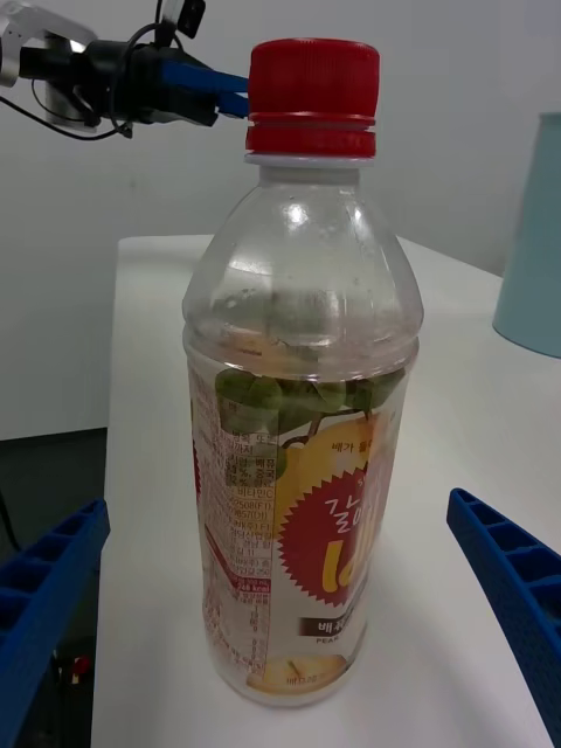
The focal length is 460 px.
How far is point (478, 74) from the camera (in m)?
1.44
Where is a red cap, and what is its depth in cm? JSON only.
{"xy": [314, 94], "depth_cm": 9.7}
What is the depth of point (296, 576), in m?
0.14
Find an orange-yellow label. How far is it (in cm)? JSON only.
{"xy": [310, 526], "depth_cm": 13.0}
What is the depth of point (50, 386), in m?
1.53
